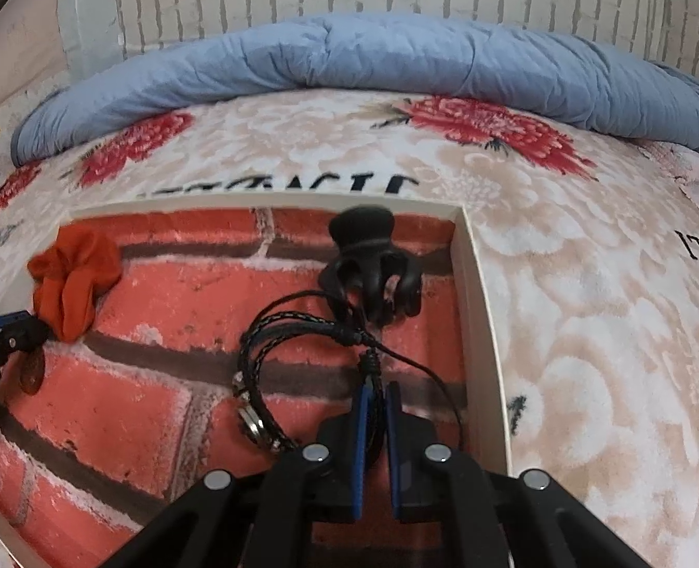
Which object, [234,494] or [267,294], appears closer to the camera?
[234,494]

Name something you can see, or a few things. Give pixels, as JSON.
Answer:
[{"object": "white brick wall", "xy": [425, 3]}, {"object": "black cord bracelet", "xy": [269, 341]}]

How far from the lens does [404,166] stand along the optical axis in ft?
0.851

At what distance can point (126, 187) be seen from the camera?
0.287m

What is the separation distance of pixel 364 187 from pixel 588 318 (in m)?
0.182

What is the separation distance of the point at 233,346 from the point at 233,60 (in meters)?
0.540

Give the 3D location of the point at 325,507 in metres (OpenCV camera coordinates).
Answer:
(-0.006, 0.051, 0.060)

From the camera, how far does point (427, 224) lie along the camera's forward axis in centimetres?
18.3

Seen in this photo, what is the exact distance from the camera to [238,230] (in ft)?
0.664

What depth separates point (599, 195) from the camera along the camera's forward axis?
245mm

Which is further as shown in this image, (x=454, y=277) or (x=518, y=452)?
(x=454, y=277)

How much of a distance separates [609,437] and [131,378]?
240 mm

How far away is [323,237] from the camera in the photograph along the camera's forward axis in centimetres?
19.6

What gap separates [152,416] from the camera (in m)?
0.121

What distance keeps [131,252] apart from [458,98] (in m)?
0.514

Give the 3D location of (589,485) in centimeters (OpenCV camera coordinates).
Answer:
(10.3, 8.6, 8.8)

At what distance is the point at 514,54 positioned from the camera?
39.2 cm

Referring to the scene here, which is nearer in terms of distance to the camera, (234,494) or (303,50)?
(234,494)
